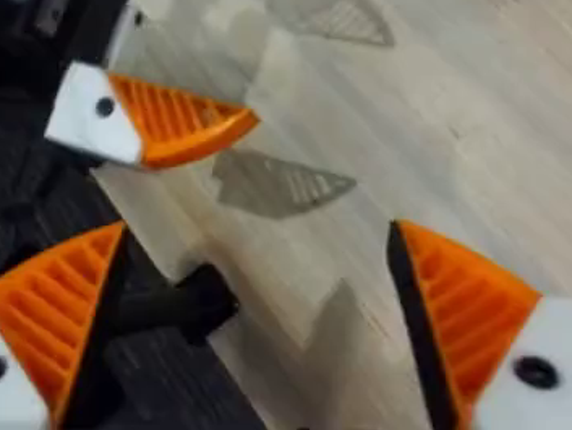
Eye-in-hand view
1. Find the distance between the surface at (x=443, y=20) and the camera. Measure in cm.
Estimated at 41.6 centimetres.
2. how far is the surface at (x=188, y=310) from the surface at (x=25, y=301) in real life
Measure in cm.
Roughly 29.2 centimetres.
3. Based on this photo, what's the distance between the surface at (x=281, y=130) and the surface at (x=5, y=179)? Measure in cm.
133.9 centimetres
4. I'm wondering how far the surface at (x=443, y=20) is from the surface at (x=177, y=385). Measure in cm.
It's about 108.5 centimetres.
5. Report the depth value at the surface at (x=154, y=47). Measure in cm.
The depth is 49.1 centimetres.
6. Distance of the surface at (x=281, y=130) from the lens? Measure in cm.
Roughly 45.1 centimetres.
